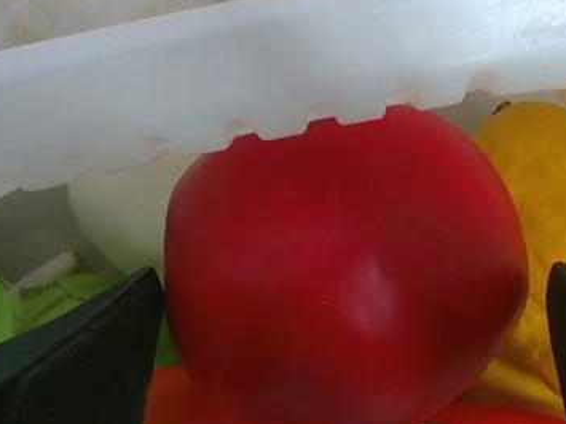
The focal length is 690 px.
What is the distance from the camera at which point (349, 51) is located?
92mm

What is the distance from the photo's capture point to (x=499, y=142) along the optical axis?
17.3cm

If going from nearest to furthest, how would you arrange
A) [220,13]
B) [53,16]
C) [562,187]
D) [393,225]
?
[220,13]
[393,225]
[562,187]
[53,16]

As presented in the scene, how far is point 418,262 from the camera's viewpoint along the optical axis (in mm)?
121

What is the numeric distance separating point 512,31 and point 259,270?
59 mm

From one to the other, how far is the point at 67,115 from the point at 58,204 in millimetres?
159

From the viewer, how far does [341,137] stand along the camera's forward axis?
12.4cm

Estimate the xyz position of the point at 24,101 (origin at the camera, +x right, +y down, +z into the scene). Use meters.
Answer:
(-0.034, -0.015, 0.096)

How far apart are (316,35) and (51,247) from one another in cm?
18.5

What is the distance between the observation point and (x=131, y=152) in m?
0.100

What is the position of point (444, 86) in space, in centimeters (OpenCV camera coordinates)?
(2.3, -1.8, 9.4)

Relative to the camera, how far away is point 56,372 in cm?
10.0

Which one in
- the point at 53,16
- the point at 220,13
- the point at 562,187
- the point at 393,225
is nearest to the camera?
the point at 220,13

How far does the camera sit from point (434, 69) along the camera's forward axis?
0.303 feet

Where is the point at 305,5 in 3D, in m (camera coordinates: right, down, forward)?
(0.003, -0.028, 0.092)

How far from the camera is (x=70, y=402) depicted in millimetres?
105

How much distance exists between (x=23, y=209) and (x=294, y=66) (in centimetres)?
18.1

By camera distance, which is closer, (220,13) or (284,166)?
(220,13)

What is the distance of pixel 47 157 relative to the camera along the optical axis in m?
0.099

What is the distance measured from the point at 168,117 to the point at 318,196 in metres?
0.035

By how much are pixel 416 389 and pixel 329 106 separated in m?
0.060

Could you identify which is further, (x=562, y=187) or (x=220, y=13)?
(x=562, y=187)

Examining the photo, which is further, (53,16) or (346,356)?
(53,16)
